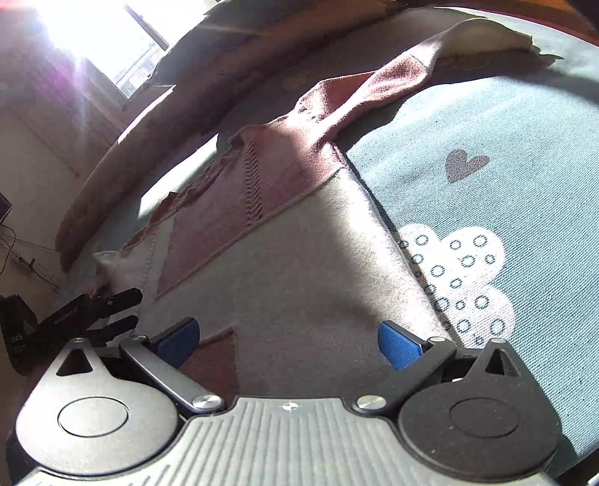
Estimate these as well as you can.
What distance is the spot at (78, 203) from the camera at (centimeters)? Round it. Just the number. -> 106
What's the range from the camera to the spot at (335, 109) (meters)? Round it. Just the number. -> 0.35
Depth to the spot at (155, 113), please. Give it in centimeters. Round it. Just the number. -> 84
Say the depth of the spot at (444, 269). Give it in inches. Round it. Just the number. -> 6
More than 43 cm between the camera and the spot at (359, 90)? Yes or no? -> No.
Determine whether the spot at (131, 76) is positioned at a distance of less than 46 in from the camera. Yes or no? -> No.
